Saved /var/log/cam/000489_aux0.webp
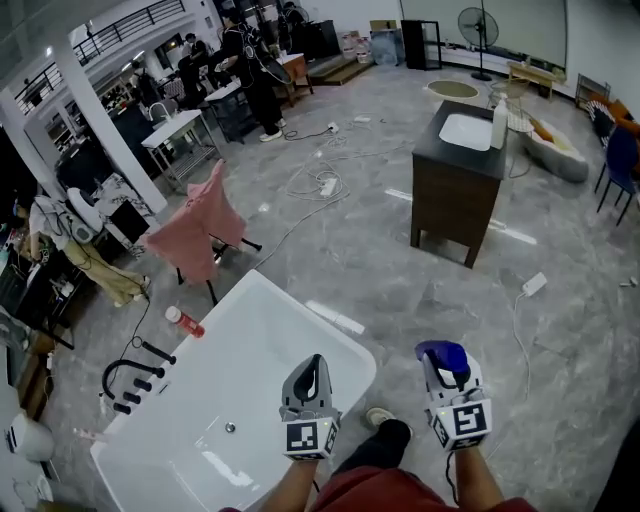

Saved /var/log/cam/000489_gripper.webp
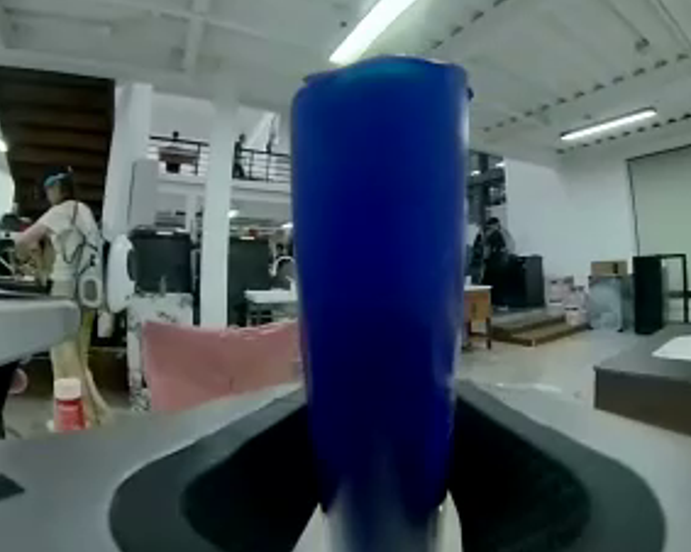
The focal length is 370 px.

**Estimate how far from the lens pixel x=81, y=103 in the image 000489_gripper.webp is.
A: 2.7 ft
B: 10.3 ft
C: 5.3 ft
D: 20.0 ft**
B

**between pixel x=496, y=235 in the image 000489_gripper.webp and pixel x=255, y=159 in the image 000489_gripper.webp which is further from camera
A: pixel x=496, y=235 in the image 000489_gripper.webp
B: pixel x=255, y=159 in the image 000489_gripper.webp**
B

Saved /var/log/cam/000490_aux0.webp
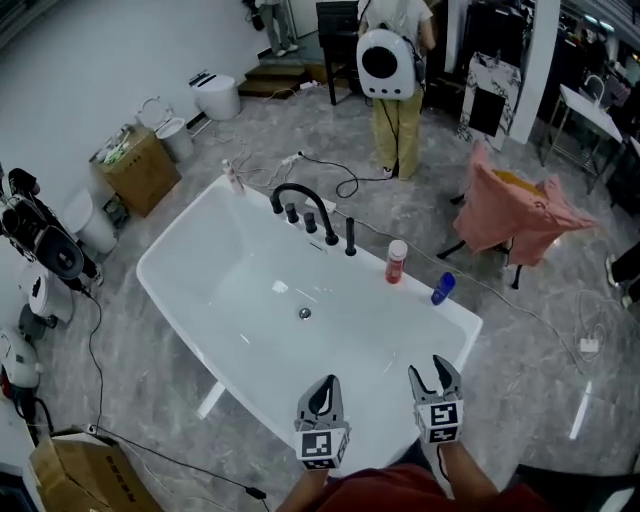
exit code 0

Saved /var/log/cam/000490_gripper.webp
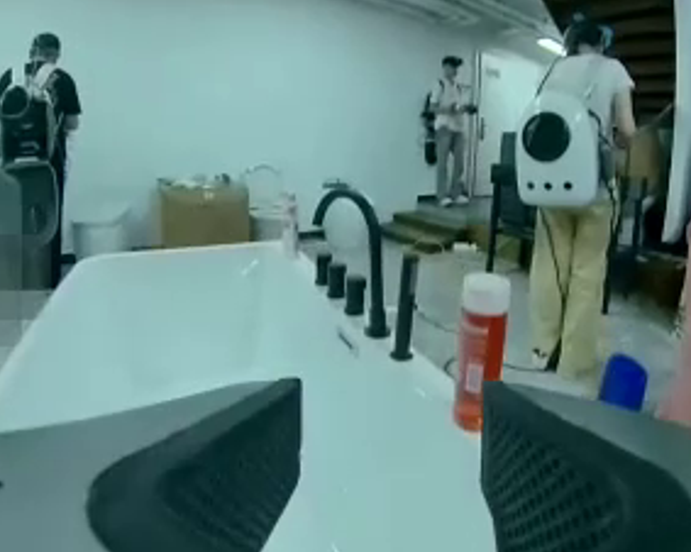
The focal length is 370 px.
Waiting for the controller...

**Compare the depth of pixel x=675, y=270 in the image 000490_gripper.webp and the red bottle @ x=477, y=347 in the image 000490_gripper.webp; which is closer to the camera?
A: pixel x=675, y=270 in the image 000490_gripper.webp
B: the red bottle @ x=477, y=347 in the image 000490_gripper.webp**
B

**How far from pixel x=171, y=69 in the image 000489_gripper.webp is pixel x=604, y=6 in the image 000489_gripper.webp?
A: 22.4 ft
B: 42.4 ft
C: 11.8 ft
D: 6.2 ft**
C

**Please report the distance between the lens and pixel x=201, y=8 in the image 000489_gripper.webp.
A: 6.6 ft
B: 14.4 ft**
A

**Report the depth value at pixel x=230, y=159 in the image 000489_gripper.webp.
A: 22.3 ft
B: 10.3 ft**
B

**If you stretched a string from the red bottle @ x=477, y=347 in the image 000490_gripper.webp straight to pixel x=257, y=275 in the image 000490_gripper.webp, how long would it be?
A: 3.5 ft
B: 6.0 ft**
A

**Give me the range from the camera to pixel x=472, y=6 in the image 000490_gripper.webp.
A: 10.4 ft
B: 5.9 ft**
A

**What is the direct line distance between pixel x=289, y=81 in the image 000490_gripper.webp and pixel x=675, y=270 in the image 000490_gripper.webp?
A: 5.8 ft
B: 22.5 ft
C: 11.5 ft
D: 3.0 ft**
C

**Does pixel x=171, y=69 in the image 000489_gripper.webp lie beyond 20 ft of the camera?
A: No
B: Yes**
A

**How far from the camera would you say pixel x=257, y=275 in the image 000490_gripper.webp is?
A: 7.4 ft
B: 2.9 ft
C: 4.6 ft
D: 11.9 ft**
C

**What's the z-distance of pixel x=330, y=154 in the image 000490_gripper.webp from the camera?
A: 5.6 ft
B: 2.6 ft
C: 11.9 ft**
C

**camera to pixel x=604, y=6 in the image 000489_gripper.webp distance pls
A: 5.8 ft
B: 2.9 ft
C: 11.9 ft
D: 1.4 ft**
A

